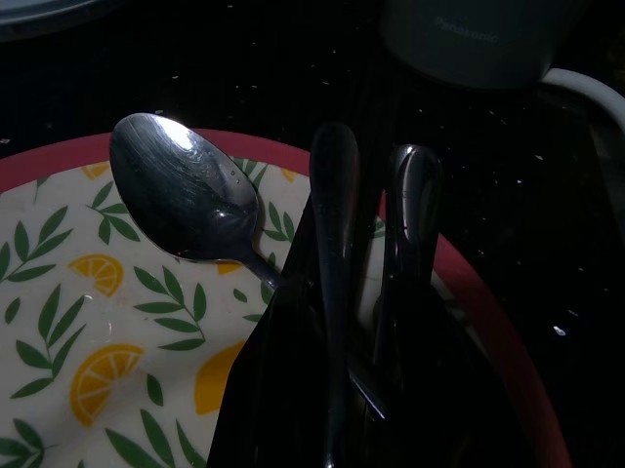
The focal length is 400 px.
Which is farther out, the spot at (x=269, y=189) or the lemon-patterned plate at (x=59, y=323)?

The spot at (x=269, y=189).

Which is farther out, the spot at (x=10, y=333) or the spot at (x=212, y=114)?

The spot at (x=212, y=114).

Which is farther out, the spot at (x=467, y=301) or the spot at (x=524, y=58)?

The spot at (x=524, y=58).

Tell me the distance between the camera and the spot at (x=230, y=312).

0.127 m.

